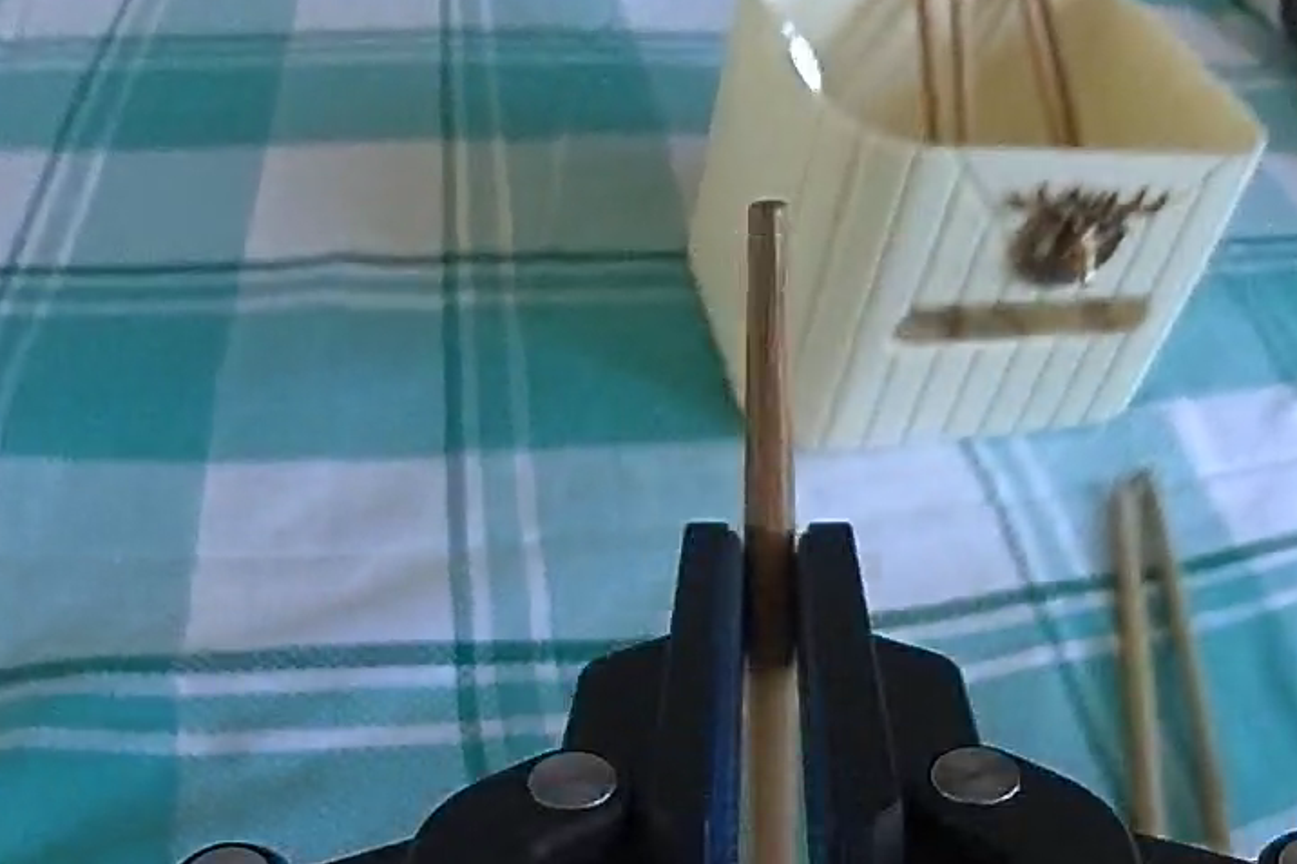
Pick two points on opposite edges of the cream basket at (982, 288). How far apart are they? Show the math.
Real span ≈ 17.5 cm
Edge pixels: (704, 182), (1216, 245)
Apparent span = sqrt((1216 - 704)^2 + (245 - 182)^2) = 516 px
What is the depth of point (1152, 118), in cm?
39.3
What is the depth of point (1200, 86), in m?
0.372
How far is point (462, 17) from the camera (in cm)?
54.7
